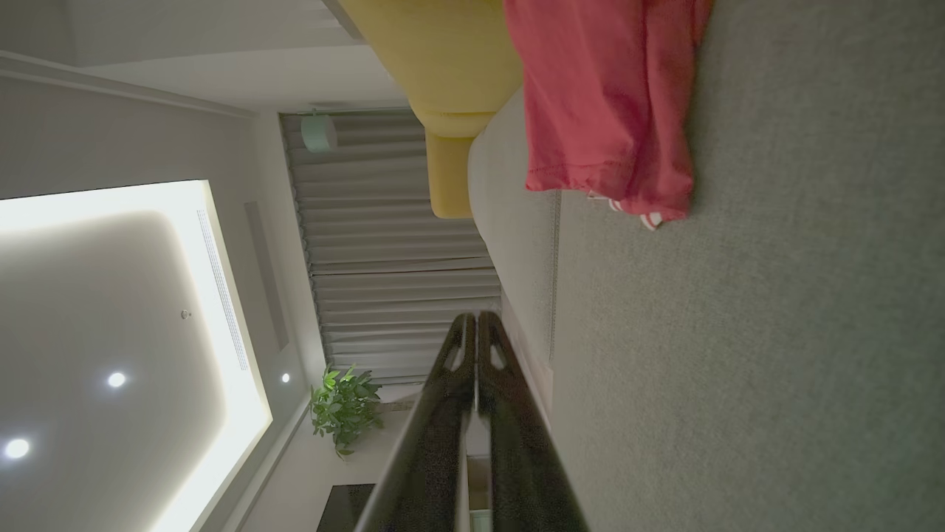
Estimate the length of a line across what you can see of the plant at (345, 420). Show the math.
Actual size ≈ 71.7 cm
Endpoints: (343, 375), (348, 454)
Size in pixels = √((348 − 343)² + (454 − 375)²) = 79 px
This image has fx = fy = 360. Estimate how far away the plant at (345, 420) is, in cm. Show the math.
Depth = focal length × actual size / size in pixels = 360 × 71.7 / 79 = 326.7 cm
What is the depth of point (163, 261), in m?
2.18
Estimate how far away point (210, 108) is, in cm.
255.7
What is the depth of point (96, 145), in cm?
182.1
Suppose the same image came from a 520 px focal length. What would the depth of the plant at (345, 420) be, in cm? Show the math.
Depth = focal length × actual size / size in pixels = 520 × 71.7 / 79 = 471.9 cm
